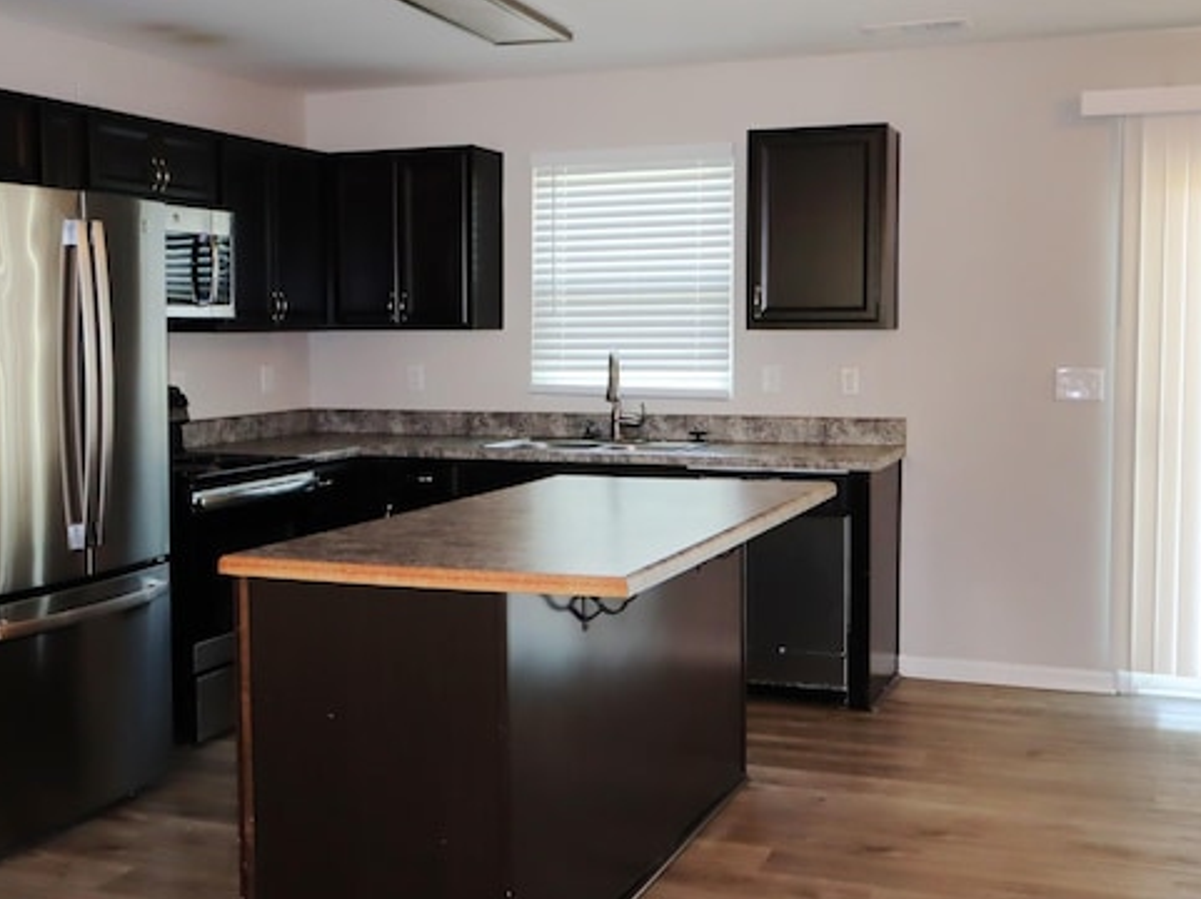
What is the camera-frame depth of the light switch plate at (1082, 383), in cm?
553.9
